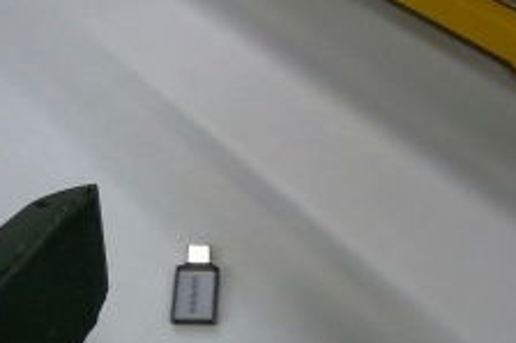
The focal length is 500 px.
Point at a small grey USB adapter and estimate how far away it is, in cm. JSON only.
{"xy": [196, 275], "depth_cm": 16.4}
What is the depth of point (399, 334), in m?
0.157
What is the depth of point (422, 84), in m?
0.212
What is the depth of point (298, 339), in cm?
15.6
